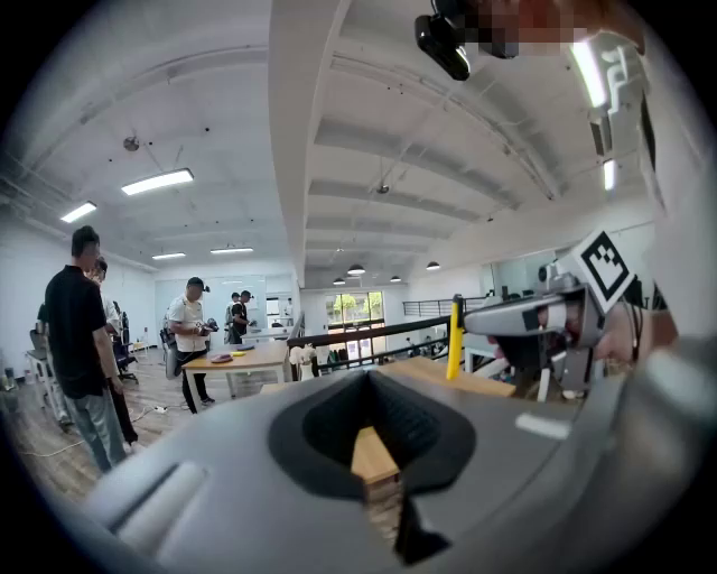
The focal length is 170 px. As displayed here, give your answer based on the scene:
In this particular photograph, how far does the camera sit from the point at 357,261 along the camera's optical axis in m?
6.89

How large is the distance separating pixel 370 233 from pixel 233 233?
4.50 m

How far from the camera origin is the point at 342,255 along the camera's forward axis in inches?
261.95

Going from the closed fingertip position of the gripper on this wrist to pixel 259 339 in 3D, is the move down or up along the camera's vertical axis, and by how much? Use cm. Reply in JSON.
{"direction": "down", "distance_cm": 96.6}

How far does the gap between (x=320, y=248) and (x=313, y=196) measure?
7.733 feet

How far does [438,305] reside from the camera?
666.7 cm

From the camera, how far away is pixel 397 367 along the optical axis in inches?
45.73

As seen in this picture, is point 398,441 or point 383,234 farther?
point 383,234

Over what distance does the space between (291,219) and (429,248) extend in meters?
6.43

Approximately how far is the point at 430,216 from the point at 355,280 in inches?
147.21

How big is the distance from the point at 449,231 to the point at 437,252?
1.02m

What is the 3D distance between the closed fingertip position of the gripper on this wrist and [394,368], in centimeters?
118.8

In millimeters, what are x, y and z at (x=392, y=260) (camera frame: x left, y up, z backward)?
(-1339, 1117, -7246)

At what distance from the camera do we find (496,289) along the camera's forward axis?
5.90 m

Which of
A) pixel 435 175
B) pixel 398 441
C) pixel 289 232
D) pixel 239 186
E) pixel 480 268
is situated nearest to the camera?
pixel 398 441

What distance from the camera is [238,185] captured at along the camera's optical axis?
8.775 ft

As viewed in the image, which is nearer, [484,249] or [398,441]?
[398,441]

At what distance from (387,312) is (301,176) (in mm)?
6491

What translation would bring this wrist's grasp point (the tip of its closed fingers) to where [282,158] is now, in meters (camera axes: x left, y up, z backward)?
(0.500, 0.848, -0.737)

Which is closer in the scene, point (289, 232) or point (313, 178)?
point (289, 232)

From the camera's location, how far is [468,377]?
32.95 inches

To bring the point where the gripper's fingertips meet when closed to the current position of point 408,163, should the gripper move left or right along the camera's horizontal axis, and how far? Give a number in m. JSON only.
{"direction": "right", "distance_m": 0.799}

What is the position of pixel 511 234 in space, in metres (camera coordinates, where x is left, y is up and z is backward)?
(-4.943, 1.702, -4.386)

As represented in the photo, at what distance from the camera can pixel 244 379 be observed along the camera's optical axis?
2447 mm

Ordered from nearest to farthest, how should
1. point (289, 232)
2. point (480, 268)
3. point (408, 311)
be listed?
point (289, 232)
point (480, 268)
point (408, 311)

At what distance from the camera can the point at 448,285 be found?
646.3cm

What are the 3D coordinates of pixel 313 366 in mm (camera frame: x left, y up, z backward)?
(371, -607, -1186)
